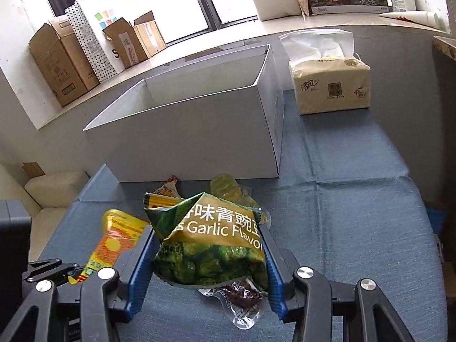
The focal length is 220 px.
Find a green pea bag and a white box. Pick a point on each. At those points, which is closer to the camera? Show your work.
Green pea bag: at (211, 245), depth ≈ 8.5 cm
White box: at (207, 118), depth ≈ 23.6 cm
Comparison: 8.5 < 23.6
Answer: green pea bag
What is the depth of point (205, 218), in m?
0.095
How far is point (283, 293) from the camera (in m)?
0.066
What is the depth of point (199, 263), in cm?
8.4
